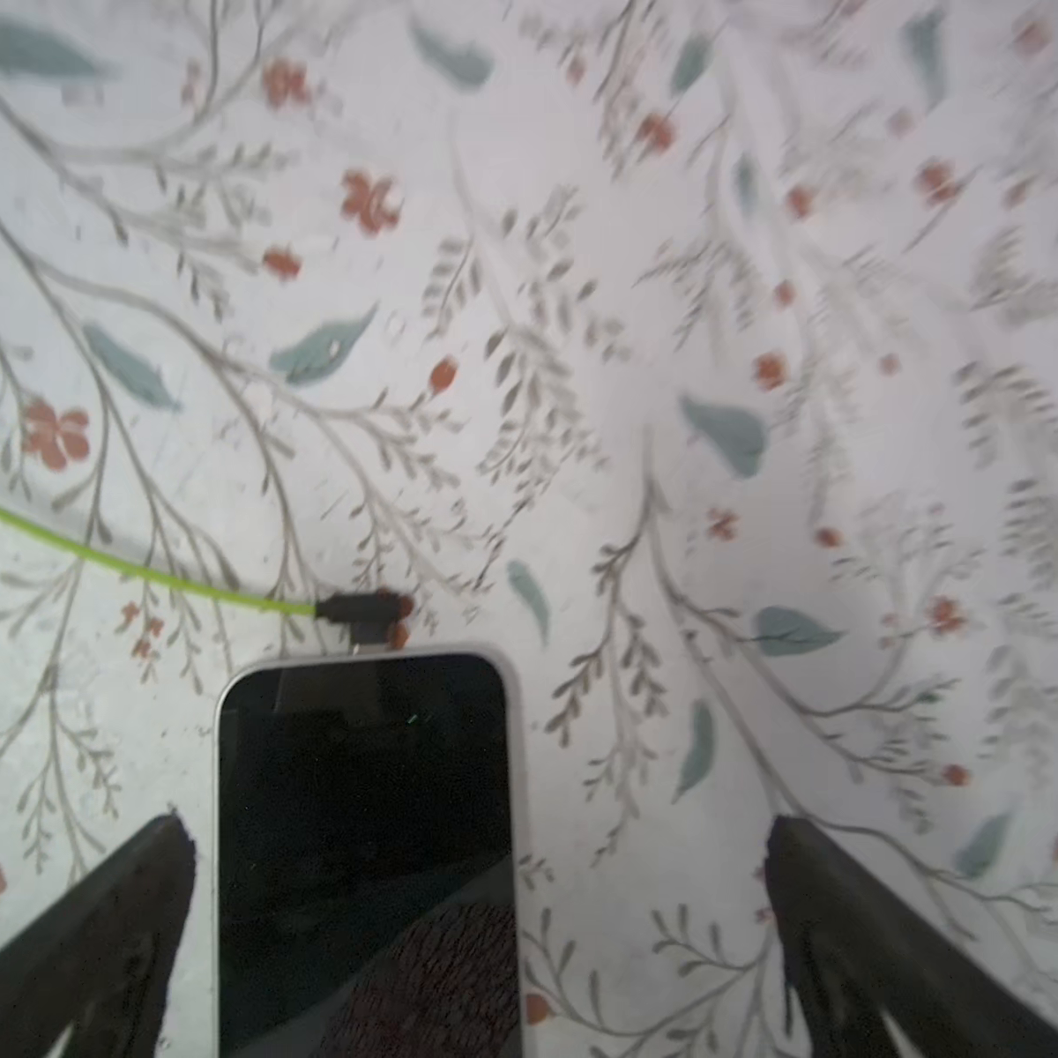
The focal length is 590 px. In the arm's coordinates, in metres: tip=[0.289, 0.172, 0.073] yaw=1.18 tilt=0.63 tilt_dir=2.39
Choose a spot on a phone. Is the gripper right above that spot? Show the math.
Phone: pixel (362, 843)
Going straight down, the gripper lands at: (428, 760)
Gap right in the image ≈ -0.016 m
Gap up in the image ≈ -0.019 m
Image right, in the arm's axes = (cos(yaw), sin(yaw)) = (cos(1.18), sin(1.18)) = (0.381, 0.925)
Image up, in the arm's axes = (-sin(yaw), cos(yaw)) = (-0.925, 0.381)
Move = gap right × image right + gap up × image up = -0.016 × (0.381, 0.925) + (-0.019) × (-0.925, 0.381) = (0.011, -0.022) m
New position = tip + move = (0.289, 0.172) + (0.011, -0.022) = (0.300, 0.150) m
Distance to move = √(0.011² + (-0.022)²) = 0.025 m
Lined up (within 0.02 m)? 0.025 ≥ 0.02, so no
